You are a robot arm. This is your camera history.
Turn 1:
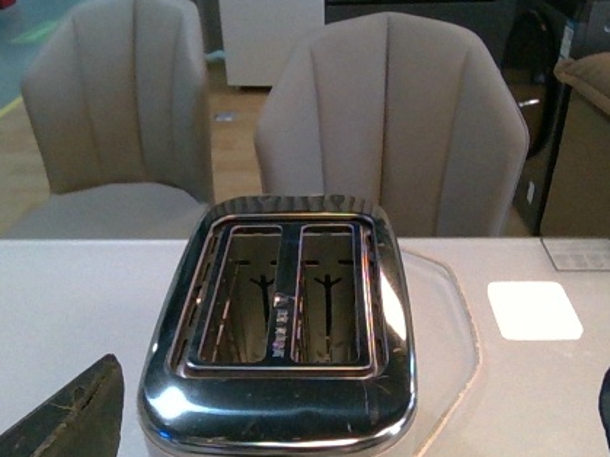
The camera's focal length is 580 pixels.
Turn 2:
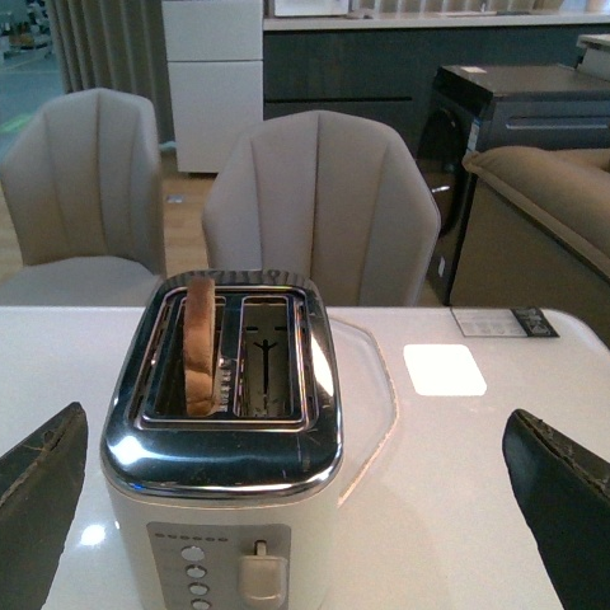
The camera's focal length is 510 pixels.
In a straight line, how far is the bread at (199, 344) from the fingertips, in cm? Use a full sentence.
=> The bread at (199, 344) is located 24 centimetres from the end effector's fingertips.
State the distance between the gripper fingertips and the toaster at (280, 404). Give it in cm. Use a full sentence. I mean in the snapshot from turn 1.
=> From the end effector fingertips to the toaster at (280, 404) it is 19 centimetres.
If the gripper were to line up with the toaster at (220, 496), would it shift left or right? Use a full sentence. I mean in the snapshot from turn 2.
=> In the photo, the toaster at (220, 496) is found to the left of the gripper.
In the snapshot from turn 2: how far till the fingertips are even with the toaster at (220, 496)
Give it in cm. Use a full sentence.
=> Only counting the approach direction, the toaster at (220, 496) is forward of the fingertip plane by 11 centimetres.
